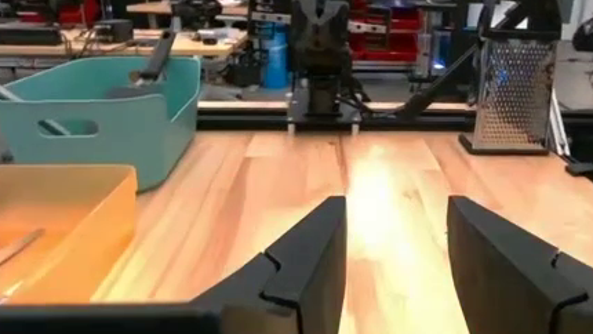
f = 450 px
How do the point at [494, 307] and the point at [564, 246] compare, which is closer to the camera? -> point at [494, 307]
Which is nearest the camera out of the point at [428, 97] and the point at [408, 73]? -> point at [428, 97]
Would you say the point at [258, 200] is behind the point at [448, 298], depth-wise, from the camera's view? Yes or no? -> Yes.
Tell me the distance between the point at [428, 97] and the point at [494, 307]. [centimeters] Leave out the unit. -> 68.7
